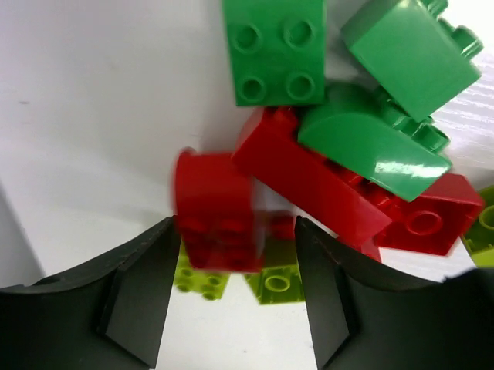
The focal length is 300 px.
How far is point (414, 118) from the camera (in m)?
0.09
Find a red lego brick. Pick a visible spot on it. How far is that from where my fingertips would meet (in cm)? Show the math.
Where the fingertips would meet: at (236, 223), depth ~ 14.9 cm
Red lego brick: at (448, 207), depth ~ 11.6 cm
Ahead = object depth - fingertip depth = 11.6 - 14.9 = -3.3 cm
Right of the fingertips ~ 8.4 cm
Down from the fingertips ~ -1.0 cm
Total distance = sqrt(ahead**2 + right**2 + down**2) = sqrt((-3.3)**2 + 8.4**2 + (-1.0)**2) = 9.1 cm
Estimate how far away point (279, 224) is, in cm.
15.3
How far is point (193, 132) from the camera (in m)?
0.14
